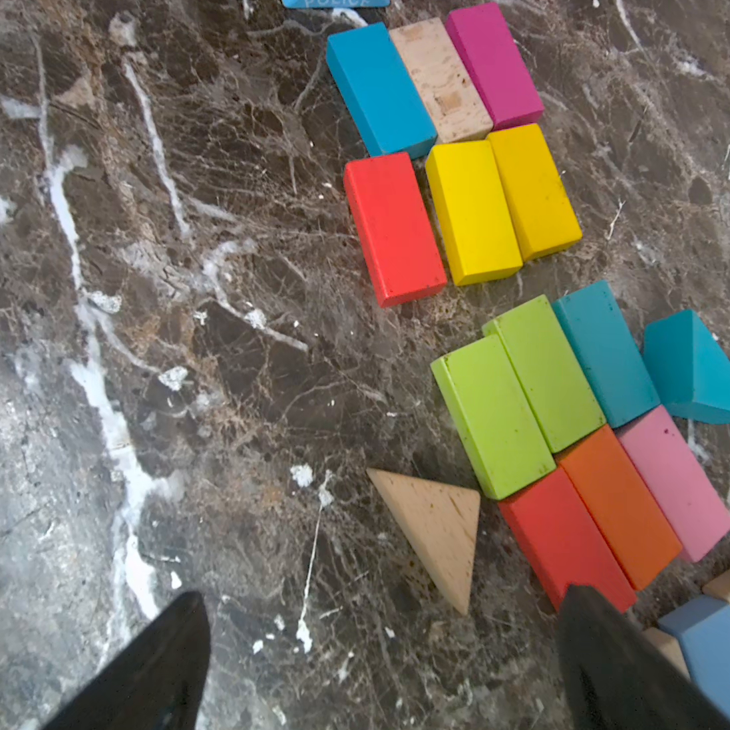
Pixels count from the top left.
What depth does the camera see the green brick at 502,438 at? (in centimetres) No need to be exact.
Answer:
About 19 cm
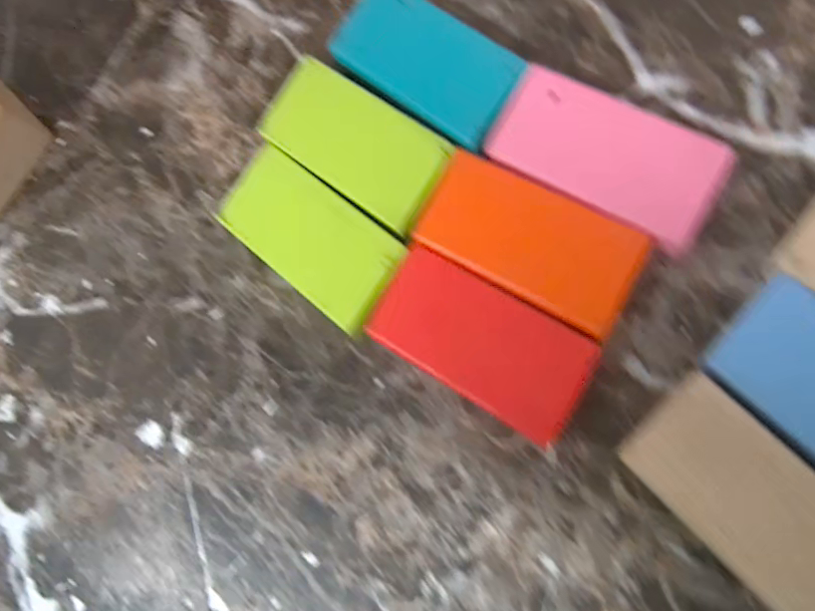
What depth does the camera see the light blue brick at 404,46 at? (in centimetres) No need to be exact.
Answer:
About 21 cm
